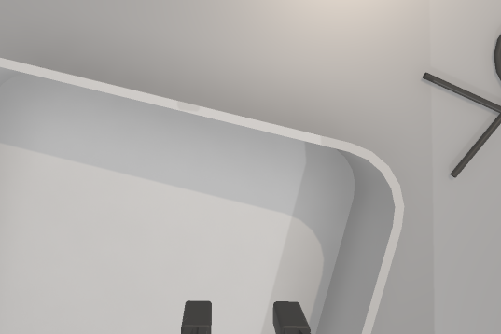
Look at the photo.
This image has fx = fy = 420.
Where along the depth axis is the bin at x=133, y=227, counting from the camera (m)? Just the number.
0.257

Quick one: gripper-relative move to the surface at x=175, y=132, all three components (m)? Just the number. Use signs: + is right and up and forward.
(-0.033, +0.060, +0.107)

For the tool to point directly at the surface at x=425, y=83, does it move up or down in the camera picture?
up

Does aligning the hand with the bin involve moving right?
no

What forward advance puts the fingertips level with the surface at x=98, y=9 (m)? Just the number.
0.112

